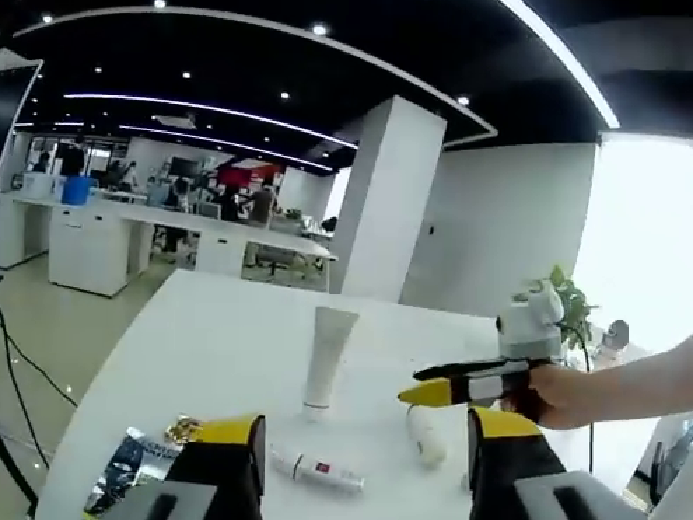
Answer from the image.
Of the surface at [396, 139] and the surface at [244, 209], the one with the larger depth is the surface at [244, 209].
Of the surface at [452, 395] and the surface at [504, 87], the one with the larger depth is the surface at [504, 87].
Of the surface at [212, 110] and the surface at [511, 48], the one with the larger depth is the surface at [212, 110].
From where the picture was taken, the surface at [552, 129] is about 7.7 ft away.
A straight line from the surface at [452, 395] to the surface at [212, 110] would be 17.9 ft long.
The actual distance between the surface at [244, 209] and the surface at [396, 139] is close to 8.5 ft.
